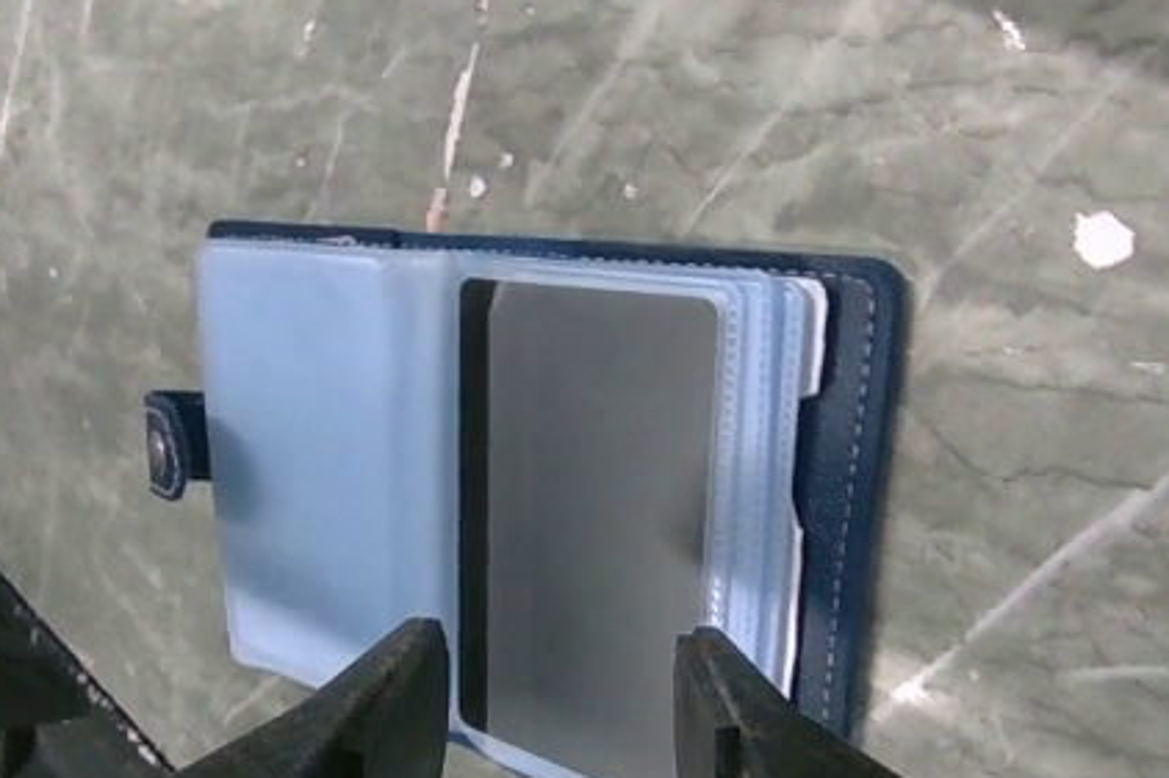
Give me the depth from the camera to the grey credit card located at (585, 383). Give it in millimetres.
179 millimetres
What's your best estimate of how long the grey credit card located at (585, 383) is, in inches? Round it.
3 inches
